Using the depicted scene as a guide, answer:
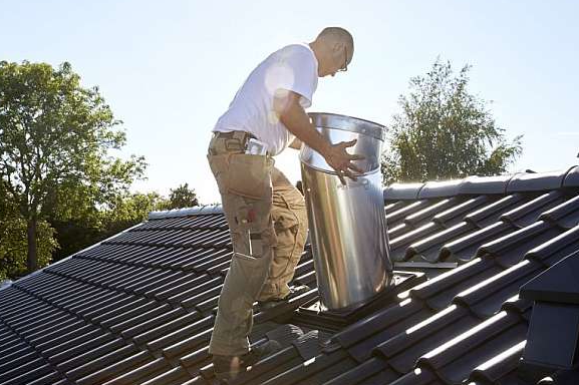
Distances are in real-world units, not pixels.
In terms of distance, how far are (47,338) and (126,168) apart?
29.3m

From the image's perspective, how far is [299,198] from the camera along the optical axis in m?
3.83

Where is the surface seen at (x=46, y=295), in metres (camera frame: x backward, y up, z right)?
(-7.64, -1.23, -2.89)

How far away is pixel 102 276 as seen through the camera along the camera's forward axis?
7445 mm

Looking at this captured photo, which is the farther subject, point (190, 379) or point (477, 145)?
point (477, 145)

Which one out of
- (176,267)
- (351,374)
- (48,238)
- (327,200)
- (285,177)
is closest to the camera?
(351,374)

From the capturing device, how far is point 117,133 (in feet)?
110

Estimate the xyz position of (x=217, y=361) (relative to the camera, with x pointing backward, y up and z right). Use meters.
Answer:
(-3.05, -0.80, -0.34)

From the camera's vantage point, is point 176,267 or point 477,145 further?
point 477,145

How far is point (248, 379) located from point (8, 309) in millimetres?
5824

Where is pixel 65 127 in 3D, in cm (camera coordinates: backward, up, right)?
(-3112, 313, -1082)

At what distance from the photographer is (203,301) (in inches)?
180

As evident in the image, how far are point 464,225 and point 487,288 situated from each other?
1296 mm

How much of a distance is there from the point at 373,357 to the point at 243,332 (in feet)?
2.35

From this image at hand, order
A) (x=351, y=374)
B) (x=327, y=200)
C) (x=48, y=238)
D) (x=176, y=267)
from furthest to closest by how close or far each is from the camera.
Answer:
(x=48, y=238) > (x=176, y=267) > (x=327, y=200) > (x=351, y=374)

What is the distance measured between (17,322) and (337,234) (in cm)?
486

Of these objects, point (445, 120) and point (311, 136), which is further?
point (445, 120)

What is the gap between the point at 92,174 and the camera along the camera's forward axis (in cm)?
3201

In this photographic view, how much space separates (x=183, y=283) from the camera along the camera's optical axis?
538 centimetres

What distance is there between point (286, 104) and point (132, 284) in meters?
3.81

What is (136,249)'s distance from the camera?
8611mm

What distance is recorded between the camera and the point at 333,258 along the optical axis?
3095mm

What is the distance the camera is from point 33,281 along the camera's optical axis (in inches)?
368
